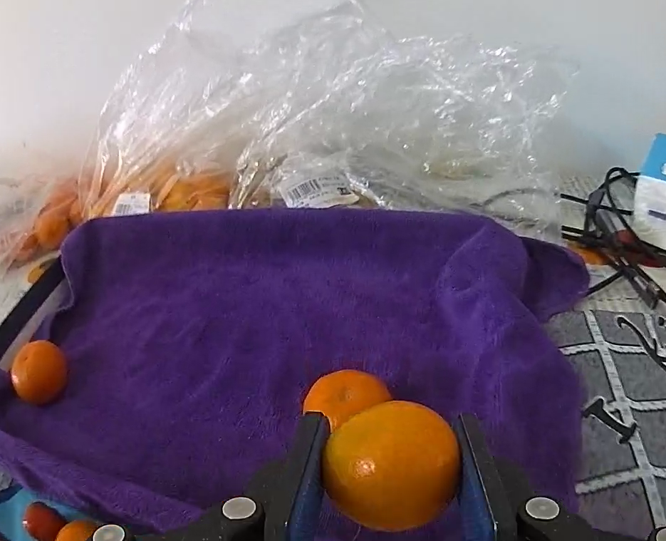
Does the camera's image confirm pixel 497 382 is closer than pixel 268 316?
Yes

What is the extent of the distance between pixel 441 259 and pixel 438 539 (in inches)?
6.50

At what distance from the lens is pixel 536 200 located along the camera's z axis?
11.98 inches

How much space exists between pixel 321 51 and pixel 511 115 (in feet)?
0.544

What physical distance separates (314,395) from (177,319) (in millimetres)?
131

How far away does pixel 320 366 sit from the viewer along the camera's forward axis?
0.224 m

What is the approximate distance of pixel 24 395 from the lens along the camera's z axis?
0.215 meters

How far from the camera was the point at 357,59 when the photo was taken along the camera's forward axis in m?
0.331

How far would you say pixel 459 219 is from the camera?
0.258 m

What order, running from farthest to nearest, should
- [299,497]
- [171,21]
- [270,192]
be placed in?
1. [171,21]
2. [270,192]
3. [299,497]

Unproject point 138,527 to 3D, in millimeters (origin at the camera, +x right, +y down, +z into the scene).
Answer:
(-86, 104, 148)

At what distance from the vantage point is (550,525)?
0.061 metres

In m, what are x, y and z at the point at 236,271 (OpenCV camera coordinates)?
(-0.067, 0.000, 0.302)

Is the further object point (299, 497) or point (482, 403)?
point (482, 403)

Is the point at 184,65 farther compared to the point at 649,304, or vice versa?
the point at 184,65

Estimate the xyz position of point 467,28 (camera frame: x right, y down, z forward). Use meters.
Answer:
(0.112, -0.221, 0.339)

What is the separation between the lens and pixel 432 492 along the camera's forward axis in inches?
3.44

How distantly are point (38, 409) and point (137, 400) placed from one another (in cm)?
7.9

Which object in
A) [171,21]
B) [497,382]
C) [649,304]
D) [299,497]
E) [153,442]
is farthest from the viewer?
[171,21]

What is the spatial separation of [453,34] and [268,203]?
0.732 feet

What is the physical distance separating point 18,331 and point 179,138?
8.68 inches

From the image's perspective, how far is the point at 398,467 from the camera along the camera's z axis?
8.9 cm

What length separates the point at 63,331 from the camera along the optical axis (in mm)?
273
